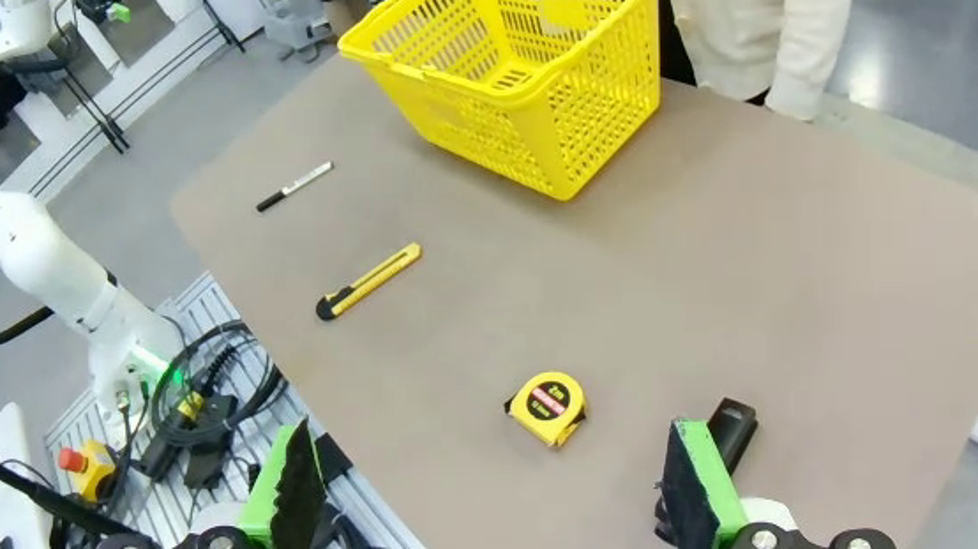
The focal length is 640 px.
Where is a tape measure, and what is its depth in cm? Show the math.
Position in the image: (548, 405)
Endpoints: (530, 429), (571, 378)
Apparent size = √((571 - 530)² + (429 - 378)²) = 65 px
Real size ≈ 5.7 cm
Depth = focal length × real size / apparent size = 640 × 5.7 / 65 = 56.1 cm
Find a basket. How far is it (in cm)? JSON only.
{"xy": [516, 53], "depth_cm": 91.3}
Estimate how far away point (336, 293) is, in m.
0.74
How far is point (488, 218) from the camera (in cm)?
74.4
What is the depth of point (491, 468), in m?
0.54
